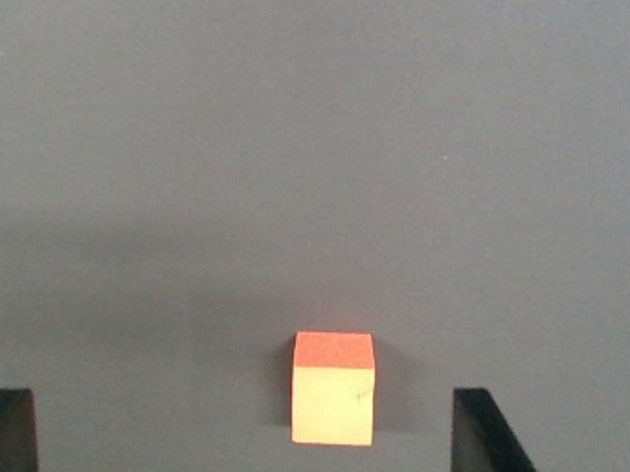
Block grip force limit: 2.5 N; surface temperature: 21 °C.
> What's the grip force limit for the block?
The grip force limit is 2.5 N.
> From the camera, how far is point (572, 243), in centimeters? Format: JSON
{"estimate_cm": 56.1}
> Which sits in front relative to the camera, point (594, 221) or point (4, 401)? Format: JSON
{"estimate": "point (4, 401)"}
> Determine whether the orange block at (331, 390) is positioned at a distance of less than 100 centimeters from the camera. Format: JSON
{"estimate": true}
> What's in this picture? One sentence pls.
A wrist camera view shows a single orange block with a paler, yellowish face sitting on a grey surface between two dark gripper fingertips.
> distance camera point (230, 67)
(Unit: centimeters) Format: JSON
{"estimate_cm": 52.8}
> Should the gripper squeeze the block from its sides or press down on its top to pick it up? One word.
Sides
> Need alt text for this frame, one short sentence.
A small orange block on a plain grey surface, with dark gripper fingers at the lower edges.
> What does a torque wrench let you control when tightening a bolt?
It lets you control how much torque is applied to the bolt.
